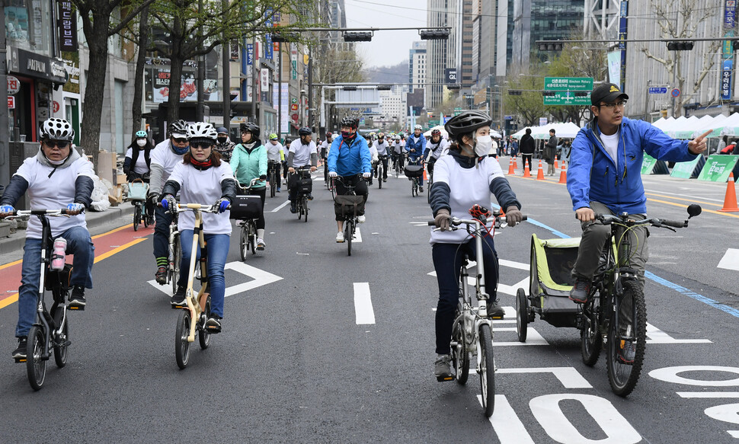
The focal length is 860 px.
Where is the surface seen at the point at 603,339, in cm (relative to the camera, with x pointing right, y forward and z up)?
(161, 589, -80)

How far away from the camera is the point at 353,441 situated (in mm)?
4586

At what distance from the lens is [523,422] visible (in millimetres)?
4855

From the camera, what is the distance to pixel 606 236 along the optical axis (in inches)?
224

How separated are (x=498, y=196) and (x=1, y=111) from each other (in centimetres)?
1233

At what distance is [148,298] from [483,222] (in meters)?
5.04

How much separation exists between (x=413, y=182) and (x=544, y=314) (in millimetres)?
19013

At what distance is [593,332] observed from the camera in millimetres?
5914

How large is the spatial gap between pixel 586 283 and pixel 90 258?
3566mm

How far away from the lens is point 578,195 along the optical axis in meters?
5.58

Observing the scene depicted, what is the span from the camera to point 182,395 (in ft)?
17.9

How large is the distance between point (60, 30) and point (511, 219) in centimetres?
2284

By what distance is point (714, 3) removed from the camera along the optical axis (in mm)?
54312

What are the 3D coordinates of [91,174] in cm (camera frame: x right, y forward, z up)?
(-206, 639, 36)

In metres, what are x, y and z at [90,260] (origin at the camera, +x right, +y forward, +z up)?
(-2.05, 6.30, -0.28)

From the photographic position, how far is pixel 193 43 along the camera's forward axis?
91.5ft

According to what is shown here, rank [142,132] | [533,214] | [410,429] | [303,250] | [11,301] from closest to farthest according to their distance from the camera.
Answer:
[410,429] < [11,301] < [303,250] < [142,132] < [533,214]

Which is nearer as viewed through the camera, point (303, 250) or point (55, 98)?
point (303, 250)

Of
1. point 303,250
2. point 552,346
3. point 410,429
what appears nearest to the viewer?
point 410,429

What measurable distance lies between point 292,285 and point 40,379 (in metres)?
4.34

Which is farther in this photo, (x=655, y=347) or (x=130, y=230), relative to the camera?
(x=130, y=230)

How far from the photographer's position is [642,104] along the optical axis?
7619 centimetres

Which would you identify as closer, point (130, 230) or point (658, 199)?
point (130, 230)
